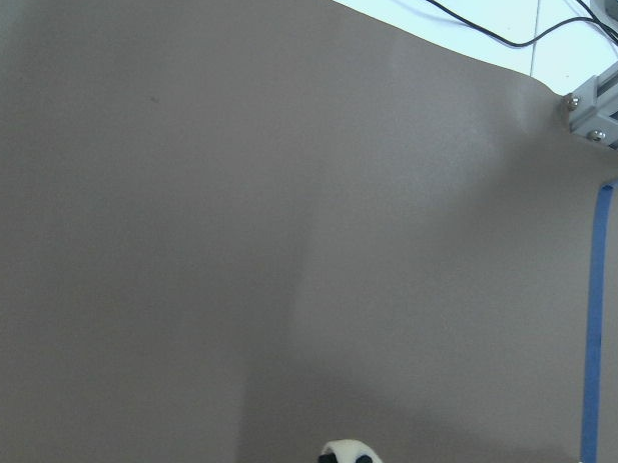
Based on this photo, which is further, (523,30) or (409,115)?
(523,30)

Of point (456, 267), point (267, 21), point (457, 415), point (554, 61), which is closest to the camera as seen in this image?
point (457, 415)

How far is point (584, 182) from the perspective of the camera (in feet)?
0.987

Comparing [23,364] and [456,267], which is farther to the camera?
[456,267]

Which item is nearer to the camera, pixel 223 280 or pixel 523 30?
pixel 223 280

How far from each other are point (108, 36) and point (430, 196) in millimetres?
200

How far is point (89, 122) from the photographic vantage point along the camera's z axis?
237 mm

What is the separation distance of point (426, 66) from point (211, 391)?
235 mm

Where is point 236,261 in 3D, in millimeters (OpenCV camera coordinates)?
(-36, 15, 231)

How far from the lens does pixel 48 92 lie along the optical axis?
0.778ft

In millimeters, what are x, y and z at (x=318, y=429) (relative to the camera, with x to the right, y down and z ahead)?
(4, 91, 214)

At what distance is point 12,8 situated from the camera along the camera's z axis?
0.248 m

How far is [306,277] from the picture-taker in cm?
23.7

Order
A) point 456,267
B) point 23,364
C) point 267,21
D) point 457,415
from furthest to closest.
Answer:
point 267,21 → point 456,267 → point 457,415 → point 23,364

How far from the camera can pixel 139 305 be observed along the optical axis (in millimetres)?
214

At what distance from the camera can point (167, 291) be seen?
0.718 feet

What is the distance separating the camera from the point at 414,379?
23.2 centimetres

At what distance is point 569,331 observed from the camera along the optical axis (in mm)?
263

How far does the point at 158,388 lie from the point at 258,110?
0.504ft

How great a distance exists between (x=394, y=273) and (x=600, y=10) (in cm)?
49.9

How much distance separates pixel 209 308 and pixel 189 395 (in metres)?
0.039

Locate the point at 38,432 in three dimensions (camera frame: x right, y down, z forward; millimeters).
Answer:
(-110, 82, 188)

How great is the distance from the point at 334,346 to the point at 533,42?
434 mm
